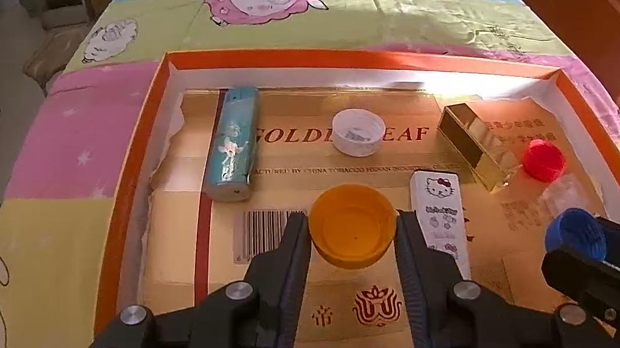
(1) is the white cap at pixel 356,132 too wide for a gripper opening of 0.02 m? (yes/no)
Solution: yes
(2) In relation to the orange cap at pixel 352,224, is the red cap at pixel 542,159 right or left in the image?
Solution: right
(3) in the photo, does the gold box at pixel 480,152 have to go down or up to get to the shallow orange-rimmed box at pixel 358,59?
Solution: up
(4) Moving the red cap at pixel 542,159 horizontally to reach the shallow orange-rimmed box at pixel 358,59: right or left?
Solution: left
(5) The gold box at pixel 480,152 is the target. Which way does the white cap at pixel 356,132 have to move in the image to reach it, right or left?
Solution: right
